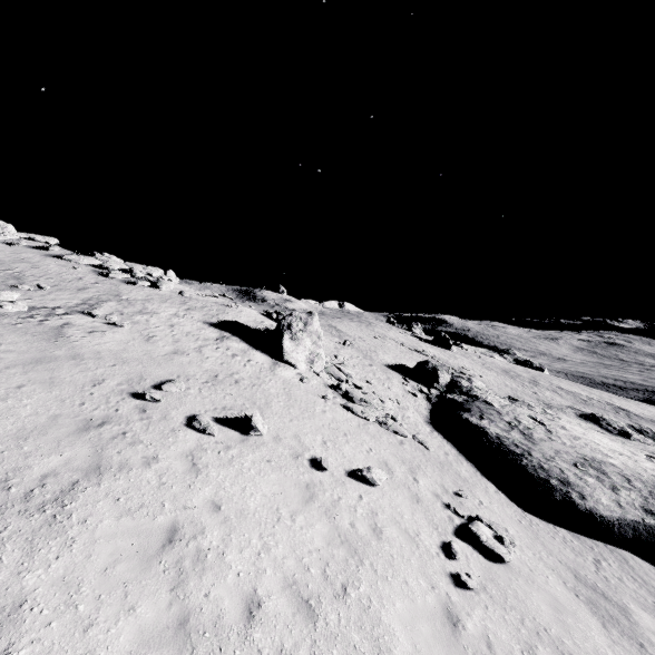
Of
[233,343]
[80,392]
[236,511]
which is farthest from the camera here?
[233,343]

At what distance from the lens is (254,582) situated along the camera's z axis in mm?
6724

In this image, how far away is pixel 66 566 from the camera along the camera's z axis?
5.90 m

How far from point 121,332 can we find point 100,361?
133 inches

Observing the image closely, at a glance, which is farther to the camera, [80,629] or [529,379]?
[529,379]

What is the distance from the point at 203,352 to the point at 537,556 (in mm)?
14700

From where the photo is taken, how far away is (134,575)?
6.10m

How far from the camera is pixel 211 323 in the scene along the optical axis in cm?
2078

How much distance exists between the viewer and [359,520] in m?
9.60

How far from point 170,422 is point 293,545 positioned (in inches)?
204

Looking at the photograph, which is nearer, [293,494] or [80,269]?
[293,494]

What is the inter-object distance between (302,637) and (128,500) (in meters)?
4.29

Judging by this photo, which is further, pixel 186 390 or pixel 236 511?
pixel 186 390

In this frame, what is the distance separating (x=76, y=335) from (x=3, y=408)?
5.80m

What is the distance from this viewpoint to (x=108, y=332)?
1547cm

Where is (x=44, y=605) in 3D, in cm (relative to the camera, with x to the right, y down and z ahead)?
(-406, 400, 529)

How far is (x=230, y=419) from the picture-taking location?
12119 mm

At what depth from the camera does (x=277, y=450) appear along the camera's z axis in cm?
1144

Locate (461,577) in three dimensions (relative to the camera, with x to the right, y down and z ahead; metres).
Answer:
(3.32, 6.17, 8.84)

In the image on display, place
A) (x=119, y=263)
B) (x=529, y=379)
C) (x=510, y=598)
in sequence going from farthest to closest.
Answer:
(x=529, y=379) → (x=119, y=263) → (x=510, y=598)

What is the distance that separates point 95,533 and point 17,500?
161 centimetres

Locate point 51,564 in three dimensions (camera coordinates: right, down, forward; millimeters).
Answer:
(-4392, 3786, 5860)

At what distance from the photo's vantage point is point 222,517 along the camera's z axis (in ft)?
26.1
